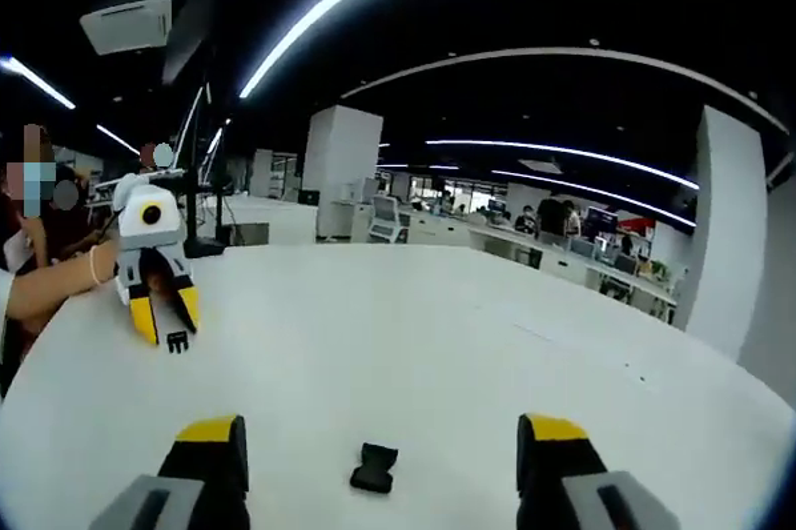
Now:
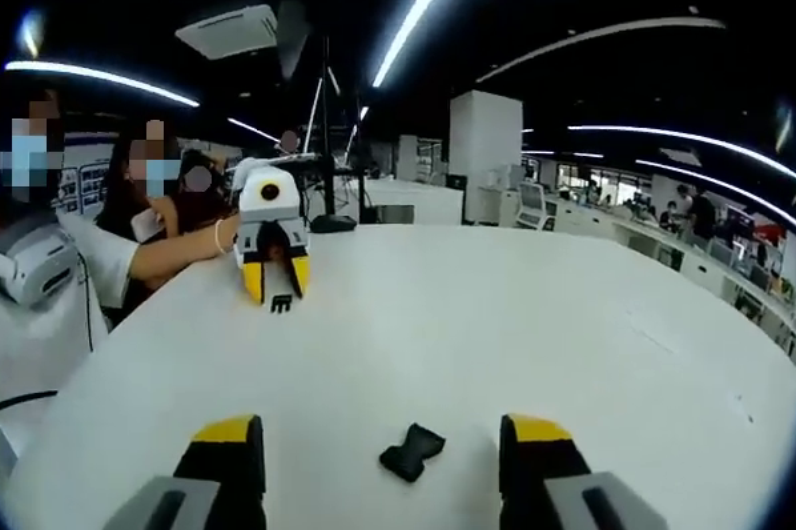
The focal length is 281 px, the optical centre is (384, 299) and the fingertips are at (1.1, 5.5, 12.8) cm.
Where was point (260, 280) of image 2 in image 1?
[151, 317]
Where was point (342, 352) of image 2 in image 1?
[259, 388]
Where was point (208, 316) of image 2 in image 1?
[103, 360]
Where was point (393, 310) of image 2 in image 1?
[292, 339]
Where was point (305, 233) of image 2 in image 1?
[185, 260]
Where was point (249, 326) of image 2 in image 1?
[149, 369]
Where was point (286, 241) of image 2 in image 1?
[169, 270]
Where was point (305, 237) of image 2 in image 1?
[187, 265]
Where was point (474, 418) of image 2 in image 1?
[412, 432]
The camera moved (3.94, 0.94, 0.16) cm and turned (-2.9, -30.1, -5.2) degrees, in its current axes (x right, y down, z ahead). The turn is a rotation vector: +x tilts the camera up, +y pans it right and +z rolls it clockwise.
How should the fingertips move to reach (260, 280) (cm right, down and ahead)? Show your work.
Match in image 1: (151, 317)
Lens distortion: too large to triangulate
Depth by eye ≈ 27.3 cm
Right of the camera ≈ -13.0 cm
Down from the camera ≈ -2.0 cm
Offset = (right, down, depth) − fingertips = (-13.0, -2.0, 27.3) − (1.1, 5.5, 12.8) = (-14.1, -7.5, 14.5) cm
If I closed now, would that point be between the fingertips? no
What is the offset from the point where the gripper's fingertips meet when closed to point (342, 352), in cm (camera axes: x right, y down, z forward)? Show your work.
Match in image 1: (259, 388)
Lens distortion: too large to triangulate
Depth by eye ≈ 20.1 cm
Right of the camera = (x − centre x) × depth / focal length = (342 − 384) × 20.1 / 281 = -3.0 cm
Down from the camera = (y − centre y) × depth / focal length = (352 − 299) × 20.1 / 281 = 3.8 cm
Offset = (right, down, depth) − fingertips = (-3.0, 3.8, 20.1) − (1.1, 5.5, 12.8) = (-4.1, -1.7, 7.3) cm
If I closed now, would that point be between the fingertips? no
